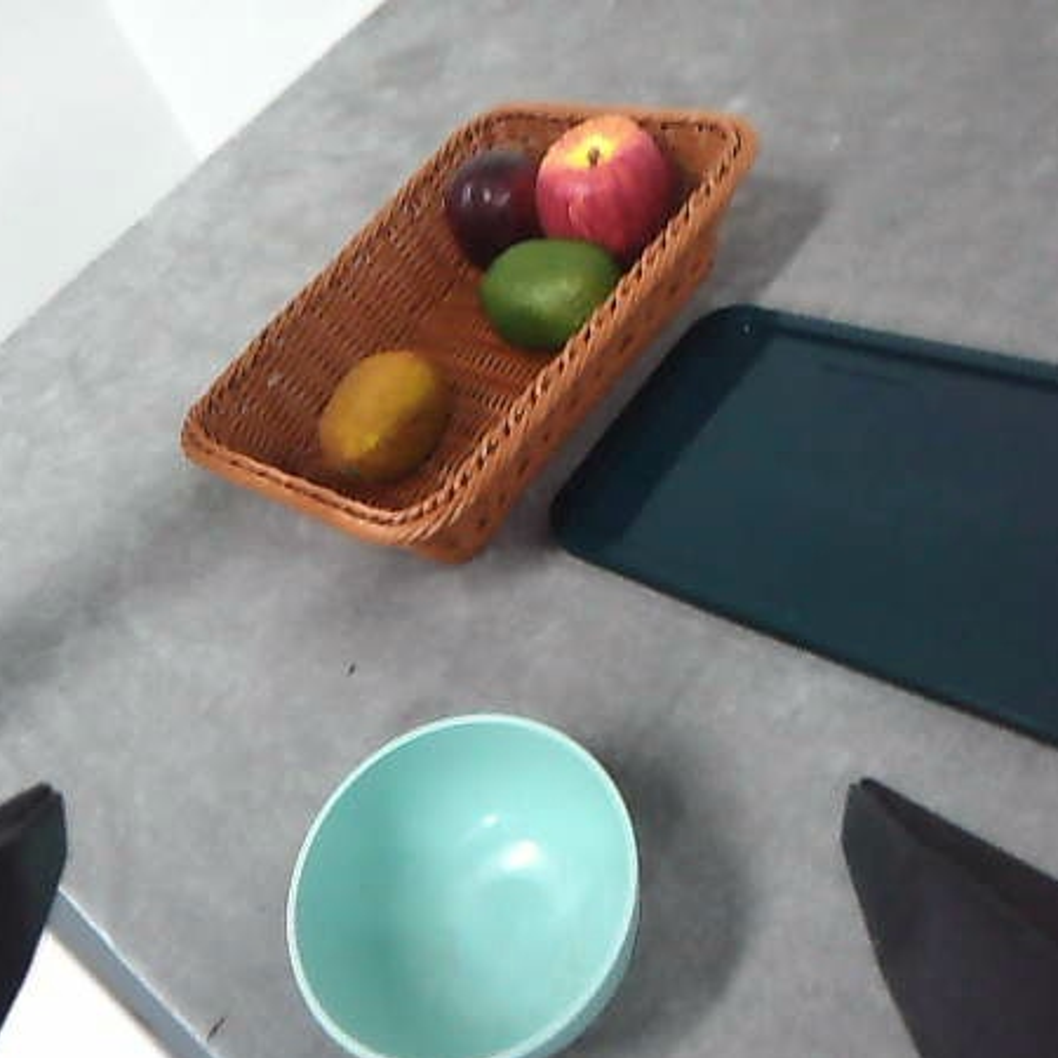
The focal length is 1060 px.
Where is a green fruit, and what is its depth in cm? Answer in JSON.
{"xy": [551, 288], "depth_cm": 50.6}
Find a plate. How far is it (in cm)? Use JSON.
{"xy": [906, 520], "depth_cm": 42.4}
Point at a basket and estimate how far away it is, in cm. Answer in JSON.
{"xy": [459, 504], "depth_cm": 44.1}
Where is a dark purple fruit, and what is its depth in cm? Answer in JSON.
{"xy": [494, 198], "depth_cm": 55.9}
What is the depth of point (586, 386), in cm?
50.4
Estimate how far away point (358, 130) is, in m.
0.808
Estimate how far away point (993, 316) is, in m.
0.474
